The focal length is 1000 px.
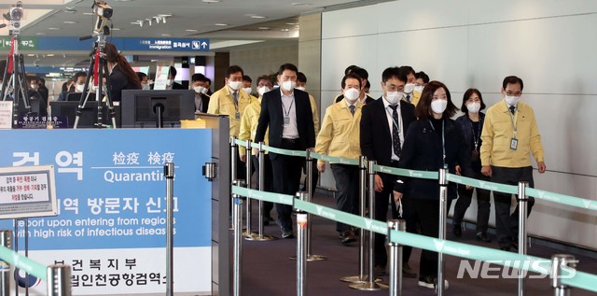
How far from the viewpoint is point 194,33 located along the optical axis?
24016mm

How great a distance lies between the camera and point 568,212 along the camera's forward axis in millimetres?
9922

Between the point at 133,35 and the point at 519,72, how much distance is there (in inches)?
582

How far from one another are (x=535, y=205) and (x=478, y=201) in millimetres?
811

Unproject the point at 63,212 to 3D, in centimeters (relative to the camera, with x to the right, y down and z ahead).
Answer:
(-149, 41, 637)

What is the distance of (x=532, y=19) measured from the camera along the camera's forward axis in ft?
34.2

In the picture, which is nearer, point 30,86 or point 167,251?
point 167,251

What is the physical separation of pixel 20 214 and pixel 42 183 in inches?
8.3

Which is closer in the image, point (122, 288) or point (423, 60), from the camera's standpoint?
point (122, 288)

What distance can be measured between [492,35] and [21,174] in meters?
6.85

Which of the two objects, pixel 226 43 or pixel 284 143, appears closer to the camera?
pixel 284 143

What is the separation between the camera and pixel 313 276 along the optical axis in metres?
8.44

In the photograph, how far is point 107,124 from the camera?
292 inches

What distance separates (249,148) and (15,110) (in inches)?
137

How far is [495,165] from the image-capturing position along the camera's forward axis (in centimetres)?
993

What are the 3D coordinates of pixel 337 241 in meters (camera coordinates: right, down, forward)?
(0.41, 0.99, 10.67)

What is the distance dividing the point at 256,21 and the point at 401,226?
1515 centimetres

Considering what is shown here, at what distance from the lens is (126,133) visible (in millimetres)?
6461

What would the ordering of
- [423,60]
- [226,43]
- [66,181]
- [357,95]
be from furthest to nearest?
1. [226,43]
2. [423,60]
3. [357,95]
4. [66,181]

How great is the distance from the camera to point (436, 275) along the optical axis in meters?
7.87

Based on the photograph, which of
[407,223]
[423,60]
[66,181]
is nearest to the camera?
[66,181]

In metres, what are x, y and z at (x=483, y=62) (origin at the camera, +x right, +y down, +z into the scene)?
(2.08, -0.96, 11.26)

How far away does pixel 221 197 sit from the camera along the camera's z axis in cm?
660
